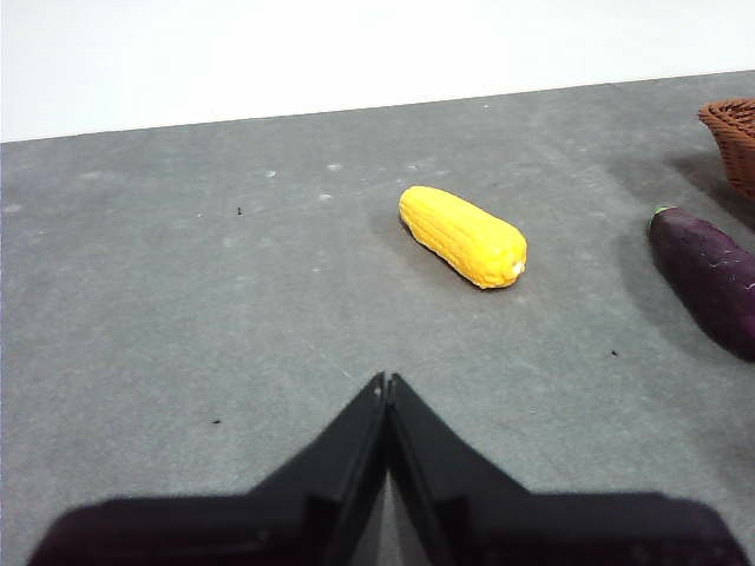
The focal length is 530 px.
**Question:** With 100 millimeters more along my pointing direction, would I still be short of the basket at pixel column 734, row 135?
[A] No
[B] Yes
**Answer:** [B] Yes

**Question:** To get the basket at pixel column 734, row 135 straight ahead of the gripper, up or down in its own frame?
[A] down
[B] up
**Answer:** [B] up

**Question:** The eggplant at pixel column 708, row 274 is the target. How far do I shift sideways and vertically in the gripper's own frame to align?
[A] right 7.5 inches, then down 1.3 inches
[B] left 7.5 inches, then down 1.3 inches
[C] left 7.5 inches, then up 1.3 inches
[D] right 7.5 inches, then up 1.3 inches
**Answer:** [A] right 7.5 inches, then down 1.3 inches

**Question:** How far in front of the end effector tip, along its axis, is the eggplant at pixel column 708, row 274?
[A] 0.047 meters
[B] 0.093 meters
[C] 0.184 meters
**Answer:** [C] 0.184 meters

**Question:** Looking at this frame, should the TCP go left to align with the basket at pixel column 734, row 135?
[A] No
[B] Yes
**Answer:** [A] No

